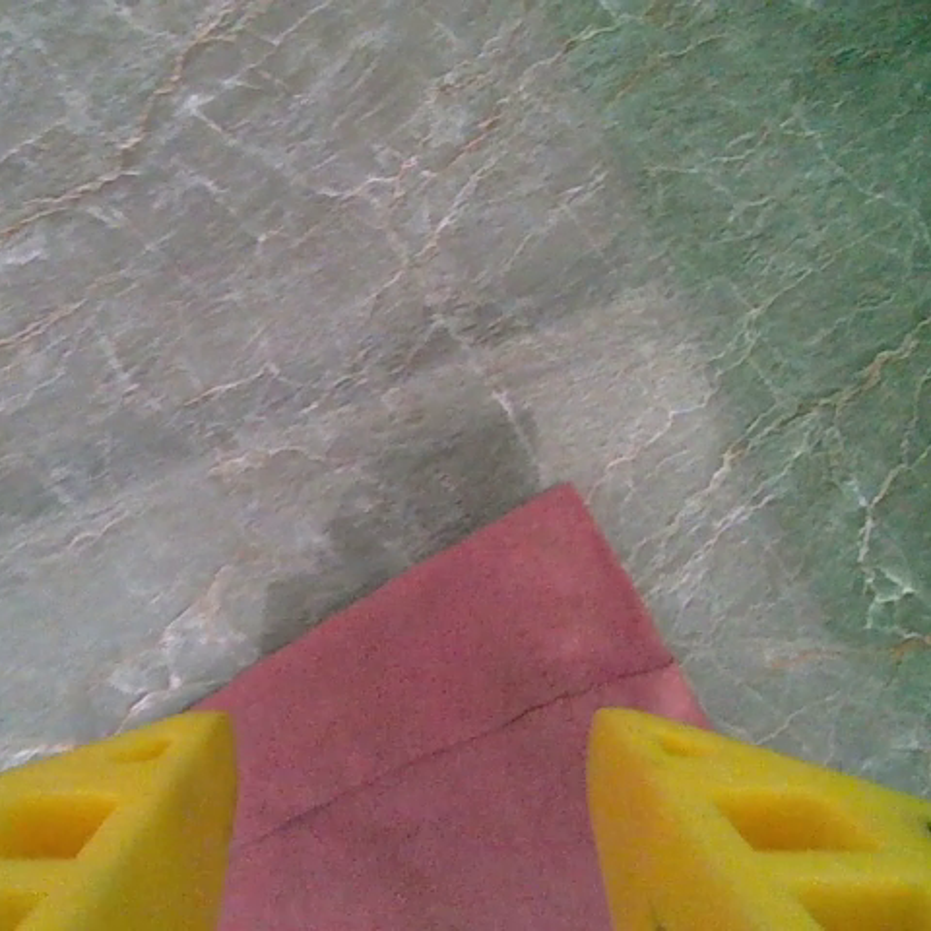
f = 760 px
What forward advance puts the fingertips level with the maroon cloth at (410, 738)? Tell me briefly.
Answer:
0.029 m in the pointing direction.
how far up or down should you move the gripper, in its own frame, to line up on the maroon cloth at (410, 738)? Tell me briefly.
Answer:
You'd move 0.029 m down.
